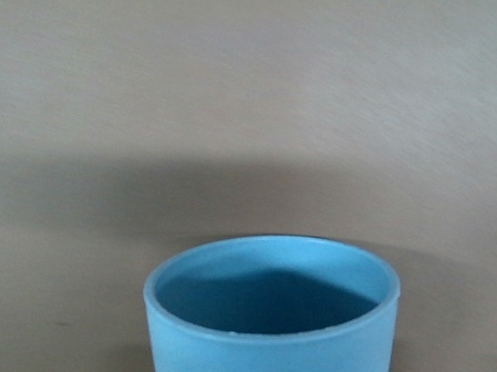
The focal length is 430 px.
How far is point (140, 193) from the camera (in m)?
0.173
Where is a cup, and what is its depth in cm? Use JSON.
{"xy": [272, 327], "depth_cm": 17.4}
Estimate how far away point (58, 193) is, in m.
0.174
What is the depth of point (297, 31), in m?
0.157
